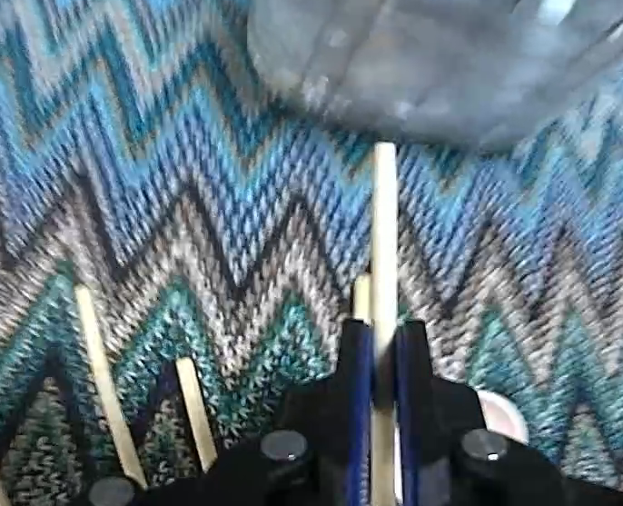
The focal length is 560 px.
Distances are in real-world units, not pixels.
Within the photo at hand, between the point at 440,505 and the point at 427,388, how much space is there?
0.092ft

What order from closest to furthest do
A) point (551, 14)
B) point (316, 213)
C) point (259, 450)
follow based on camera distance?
point (259, 450)
point (551, 14)
point (316, 213)

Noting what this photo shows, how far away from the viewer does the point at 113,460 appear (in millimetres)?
170

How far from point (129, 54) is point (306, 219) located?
0.322ft

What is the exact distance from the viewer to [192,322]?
0.620ft

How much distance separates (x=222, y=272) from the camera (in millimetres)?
196

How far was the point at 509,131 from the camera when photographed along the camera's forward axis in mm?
216

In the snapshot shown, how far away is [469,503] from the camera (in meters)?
0.07

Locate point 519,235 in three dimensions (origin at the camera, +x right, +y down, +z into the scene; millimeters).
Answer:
(89, -6, 230)

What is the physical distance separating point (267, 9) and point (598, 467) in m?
0.23

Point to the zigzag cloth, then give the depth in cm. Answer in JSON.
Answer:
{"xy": [47, 85], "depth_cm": 19.5}

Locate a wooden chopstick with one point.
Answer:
[384, 233]

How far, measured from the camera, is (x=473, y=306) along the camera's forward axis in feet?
0.71

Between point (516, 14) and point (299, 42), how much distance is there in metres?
0.07

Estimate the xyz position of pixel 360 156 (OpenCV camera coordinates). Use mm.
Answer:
(19, -39, 222)

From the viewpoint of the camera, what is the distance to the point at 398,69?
17.9cm

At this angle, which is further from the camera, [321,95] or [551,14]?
[321,95]

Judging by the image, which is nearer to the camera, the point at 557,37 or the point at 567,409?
the point at 557,37

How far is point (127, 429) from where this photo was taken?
172 mm
